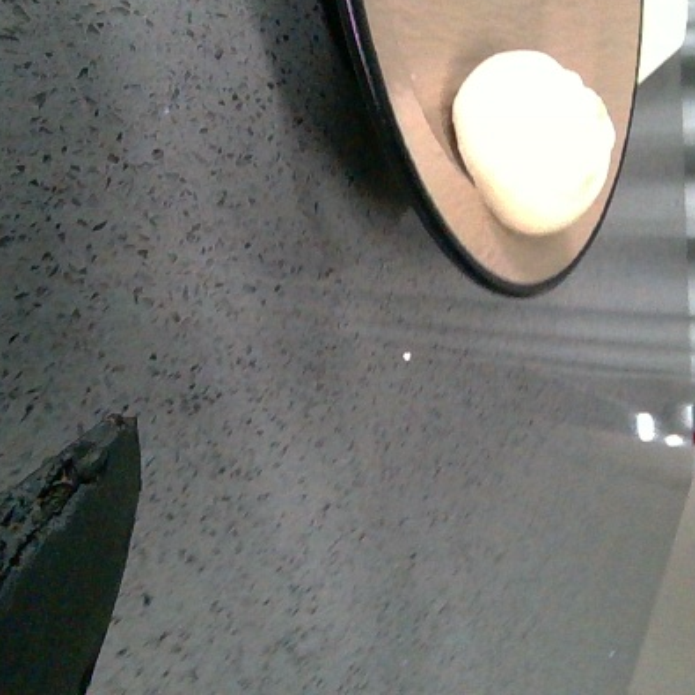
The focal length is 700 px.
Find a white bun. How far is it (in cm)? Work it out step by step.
Position in the image: (534, 141)
Endpoints: (467, 76), (594, 203)
Apparent span = √((594 - 467)² + (203 - 76)²) = 180 px
Actual span ≈ 5.4 cm
Depth = focal length × actual span / apparent span = 700 × 5.4 / 180 = 21.0 cm
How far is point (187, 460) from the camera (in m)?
0.172
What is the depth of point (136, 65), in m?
0.153
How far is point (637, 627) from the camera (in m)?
0.585
